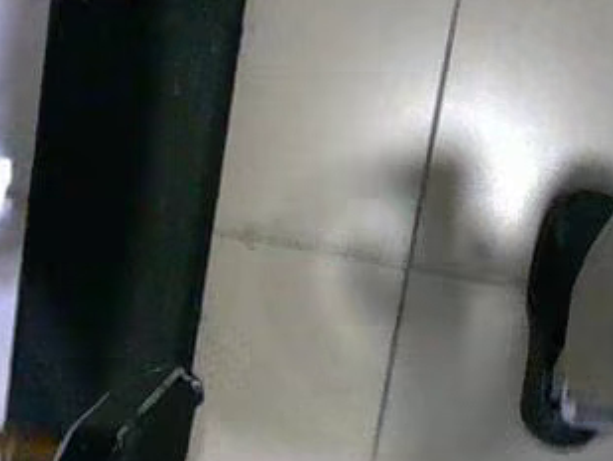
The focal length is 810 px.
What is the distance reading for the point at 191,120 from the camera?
64.2 centimetres

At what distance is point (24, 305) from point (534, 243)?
0.41 metres

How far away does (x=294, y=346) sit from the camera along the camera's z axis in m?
0.66

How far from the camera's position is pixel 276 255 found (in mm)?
653

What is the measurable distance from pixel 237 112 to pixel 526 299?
270 mm

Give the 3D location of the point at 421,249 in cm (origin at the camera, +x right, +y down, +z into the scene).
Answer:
(9.0, 1.5, 63.1)

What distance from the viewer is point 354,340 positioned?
0.64 metres

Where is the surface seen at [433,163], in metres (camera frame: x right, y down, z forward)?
(0.099, -0.051, 0.628)

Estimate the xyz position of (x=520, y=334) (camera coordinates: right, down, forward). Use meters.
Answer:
(0.173, 0.084, 0.636)

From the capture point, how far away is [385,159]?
2.077 feet

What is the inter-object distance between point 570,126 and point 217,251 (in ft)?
0.97

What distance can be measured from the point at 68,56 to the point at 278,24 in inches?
6.60

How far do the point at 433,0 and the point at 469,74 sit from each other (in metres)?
0.06

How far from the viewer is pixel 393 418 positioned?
0.65 m

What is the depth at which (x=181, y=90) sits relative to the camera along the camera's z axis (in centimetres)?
64.3

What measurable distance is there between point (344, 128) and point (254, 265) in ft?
0.43

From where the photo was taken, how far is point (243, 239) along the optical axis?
0.66m

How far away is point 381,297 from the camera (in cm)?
63.7
